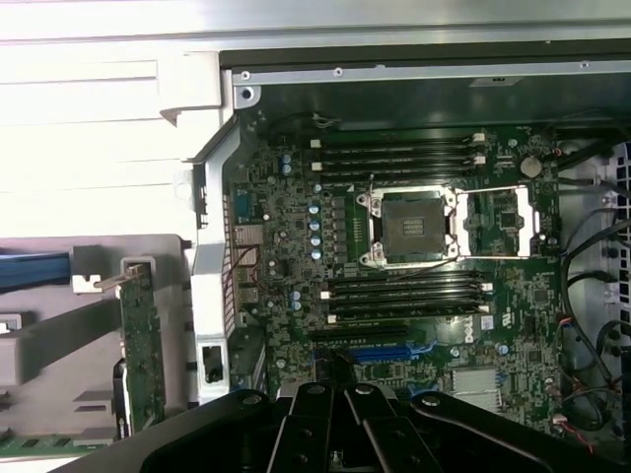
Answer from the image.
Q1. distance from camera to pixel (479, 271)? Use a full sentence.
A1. Relative to the camera, pixel (479, 271) sits at a depth of 0.359 m.

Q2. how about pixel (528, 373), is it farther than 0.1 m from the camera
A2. Yes.

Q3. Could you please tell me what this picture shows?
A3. It shows the inside of an opened Dell computer with a green motherboard, seen from above, with a black gripper at the bottom edge.

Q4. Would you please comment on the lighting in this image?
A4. The upper left is very bright and washed out, while the inside of the computer case is darker.

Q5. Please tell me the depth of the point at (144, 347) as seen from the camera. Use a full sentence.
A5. The point at (144, 347) lies at roughly 0.321 m from the camera.

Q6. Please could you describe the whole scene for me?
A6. An open metal computer case holds a green circuit board with a processor socket in its upper middle, long memory slots above and below it, and dark cables along the right side. On the left, outside the board area, there are pale panels and a grey section with a green circuit board standing in it. A black gripper reaches in from the bottom of the view.

